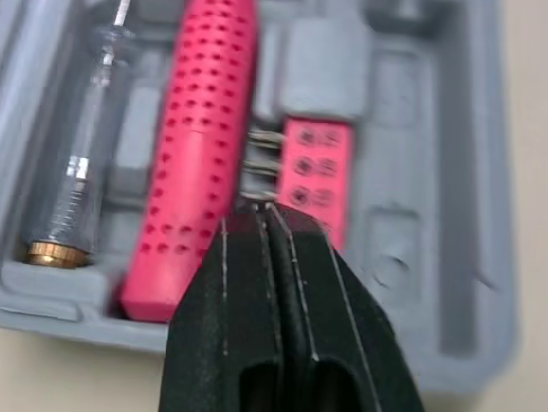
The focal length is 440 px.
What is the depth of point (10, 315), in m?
0.092
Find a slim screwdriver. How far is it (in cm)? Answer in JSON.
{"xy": [204, 125], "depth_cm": 11.0}
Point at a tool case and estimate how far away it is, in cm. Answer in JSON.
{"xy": [381, 41], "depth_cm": 13.3}
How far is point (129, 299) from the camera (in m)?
0.098
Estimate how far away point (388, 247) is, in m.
0.117
